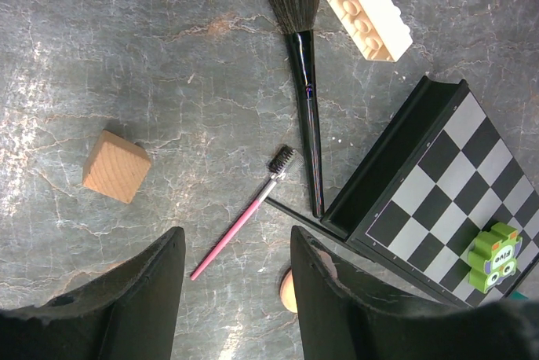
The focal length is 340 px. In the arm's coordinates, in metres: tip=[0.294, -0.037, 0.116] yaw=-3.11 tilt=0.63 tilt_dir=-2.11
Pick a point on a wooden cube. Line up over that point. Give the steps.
Wooden cube: pixel (116, 167)
Going straight down, the gripper lands at: (181, 166)
Error right in the picture ≈ -0.044 m
Error up in the picture ≈ 0.013 m
Picture right, in the arm's axes = (cos(yaw), sin(yaw)) = (cos(-3.11), sin(-3.11)) = (-1.000, -0.032)
Picture up, in the arm's axes = (-sin(yaw), cos(yaw)) = (0.032, -1.000)
Move = error right × picture right + error up × picture up = -0.044 × (-1.000, -0.032) + 0.013 × (0.032, -1.000) = (0.044, -0.012) m
Goal = tip + move = (0.294, -0.037) + (0.044, -0.012) = (0.338, -0.049) m
Length of the move = √(0.044² + (-0.012)²) = 0.046 m
Already lined up (within 0.02 m)? 0.046 ≥ 0.02, so no
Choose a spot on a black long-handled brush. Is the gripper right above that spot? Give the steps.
Black long-handled brush: pixel (300, 46)
Going straight down, the gripper lands at: (181, 166)
Error right in the picture ≈ 0.085 m
Error up in the picture ≈ 0.079 m
Picture right, in the arm's axes = (cos(yaw), sin(yaw)) = (cos(-3.11), sin(-3.11)) = (-1.000, -0.032)
Picture up, in the arm's axes = (-sin(yaw), cos(yaw)) = (0.032, -1.000)
Move = error right × picture right + error up × picture up = 0.085 × (-1.000, -0.032) + 0.079 × (0.032, -1.000) = (-0.082, -0.082) m
Goal = tip + move = (0.294, -0.037) + (-0.082, -0.082) = (0.212, -0.119) m
Length of the move = √((-0.082)² + (-0.082)²) = 0.116 m
Lined up (within 0.02 m)? 0.116 ≥ 0.02, so no
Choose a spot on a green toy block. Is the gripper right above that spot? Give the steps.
Green toy block: pixel (497, 244)
Going straight down, the gripper lands at: (181, 166)
Error right in the picture ≈ 0.305 m
Error up in the picture ≈ -0.103 m
Picture right, in the arm's axes = (cos(yaw), sin(yaw)) = (cos(-3.11), sin(-3.11)) = (-1.000, -0.032)
Picture up, in the arm's axes = (-sin(yaw), cos(yaw)) = (0.032, -1.000)
Move = error right × picture right + error up × picture up = 0.305 × (-1.000, -0.032) + (-0.103) × (0.032, -1.000) = (-0.308, 0.093) m
Goal = tip + move = (0.294, -0.037) + (-0.308, 0.093) = (-0.014, 0.056) m
Length of the move = √((-0.308)² + 0.093²) = 0.322 m
Lined up (within 0.02 m)? 0.322 ≥ 0.02, so no
